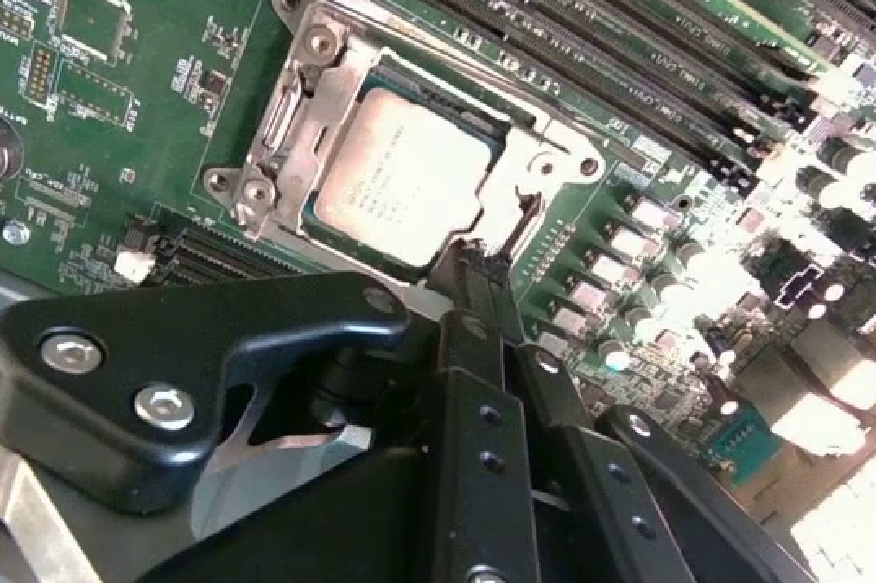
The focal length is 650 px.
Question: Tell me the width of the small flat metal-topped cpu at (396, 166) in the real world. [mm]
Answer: about 43 millimetres

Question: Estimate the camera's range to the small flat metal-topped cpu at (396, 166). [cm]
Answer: about 18.1 centimetres

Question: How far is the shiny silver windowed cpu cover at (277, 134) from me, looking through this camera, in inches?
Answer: about 7.0 inches

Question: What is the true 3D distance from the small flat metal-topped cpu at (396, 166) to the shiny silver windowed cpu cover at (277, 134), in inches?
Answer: about 1.3 inches

